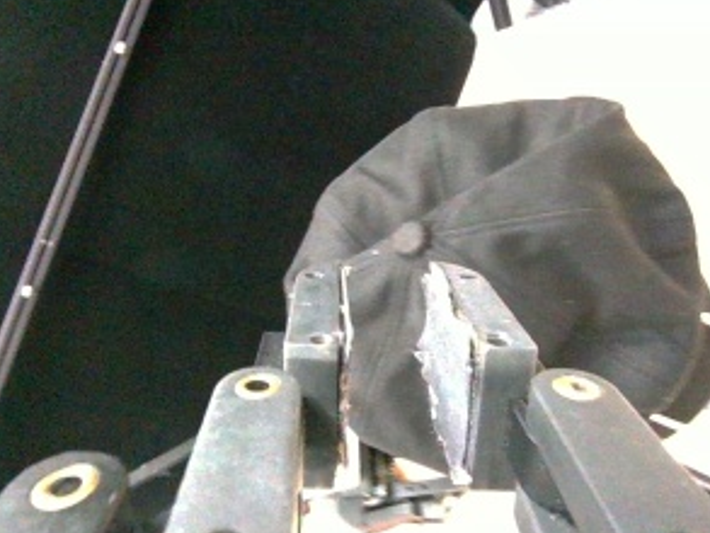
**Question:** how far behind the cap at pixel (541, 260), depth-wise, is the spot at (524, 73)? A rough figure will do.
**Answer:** roughly 36 cm

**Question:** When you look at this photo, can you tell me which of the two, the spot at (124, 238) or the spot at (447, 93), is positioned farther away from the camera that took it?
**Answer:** the spot at (447, 93)

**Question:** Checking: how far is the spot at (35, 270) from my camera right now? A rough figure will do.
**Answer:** roughly 100 cm

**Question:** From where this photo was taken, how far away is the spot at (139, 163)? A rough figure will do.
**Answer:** roughly 109 cm

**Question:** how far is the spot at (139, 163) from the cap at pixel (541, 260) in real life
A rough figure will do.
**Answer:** roughly 103 cm

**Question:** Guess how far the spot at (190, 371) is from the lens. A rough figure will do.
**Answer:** roughly 123 cm

